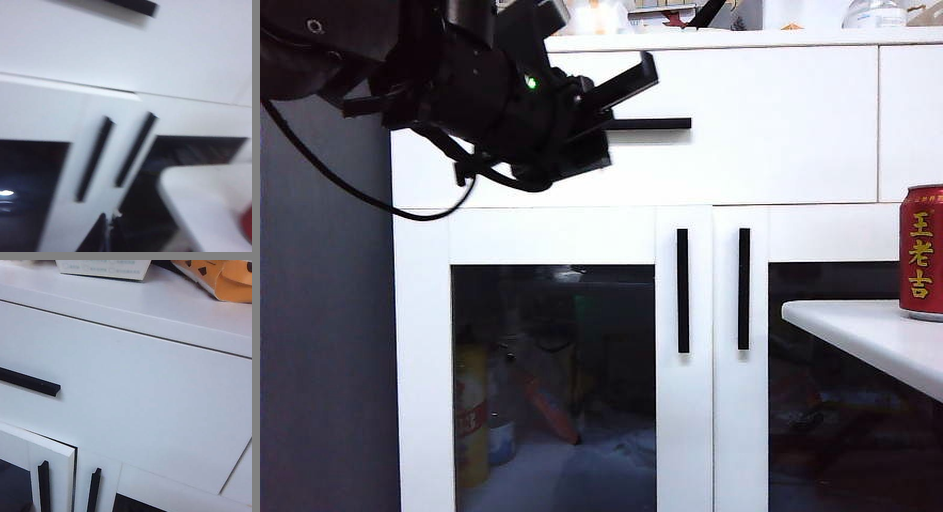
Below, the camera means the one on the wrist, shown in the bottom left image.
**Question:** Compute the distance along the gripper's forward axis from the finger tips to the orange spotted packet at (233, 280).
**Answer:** The orange spotted packet at (233, 280): 26.5 centimetres.

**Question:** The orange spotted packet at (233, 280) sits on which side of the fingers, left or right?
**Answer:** right

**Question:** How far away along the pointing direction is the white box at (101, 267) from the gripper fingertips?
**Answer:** 31.0 centimetres along the approach axis.

